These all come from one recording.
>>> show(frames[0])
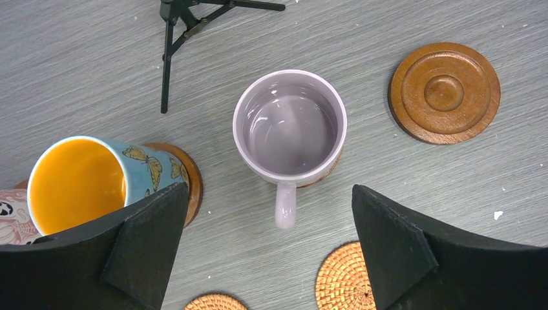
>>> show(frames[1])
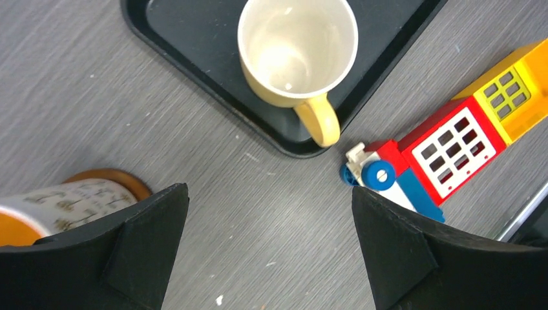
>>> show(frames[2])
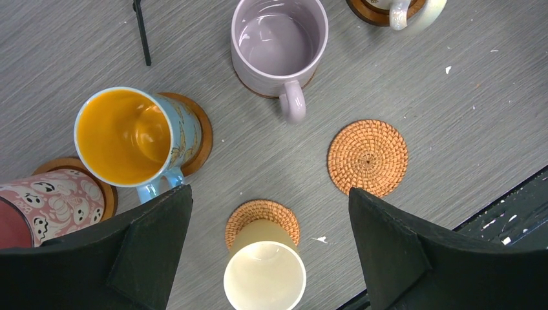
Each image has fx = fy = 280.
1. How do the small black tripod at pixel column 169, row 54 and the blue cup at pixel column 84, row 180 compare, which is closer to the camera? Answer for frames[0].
the blue cup
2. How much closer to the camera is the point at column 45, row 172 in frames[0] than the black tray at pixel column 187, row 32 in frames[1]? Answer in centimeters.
5.6 centimetres
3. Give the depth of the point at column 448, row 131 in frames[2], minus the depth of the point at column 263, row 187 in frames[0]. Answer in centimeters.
5.7 centimetres
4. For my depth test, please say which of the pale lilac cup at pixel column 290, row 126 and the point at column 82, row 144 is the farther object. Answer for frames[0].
the pale lilac cup at pixel column 290, row 126
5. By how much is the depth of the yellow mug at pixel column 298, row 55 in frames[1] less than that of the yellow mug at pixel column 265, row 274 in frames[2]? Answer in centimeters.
4.4 centimetres
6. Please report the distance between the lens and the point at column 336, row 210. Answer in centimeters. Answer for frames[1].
approx. 29.8 centimetres
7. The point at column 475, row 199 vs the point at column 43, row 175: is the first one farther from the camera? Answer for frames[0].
yes
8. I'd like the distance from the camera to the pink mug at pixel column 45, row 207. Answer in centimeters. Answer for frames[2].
approx. 26.0 centimetres
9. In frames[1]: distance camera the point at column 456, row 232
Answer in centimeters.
approx. 8.5 centimetres
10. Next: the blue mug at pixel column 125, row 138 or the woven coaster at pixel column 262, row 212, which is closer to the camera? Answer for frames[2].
the blue mug
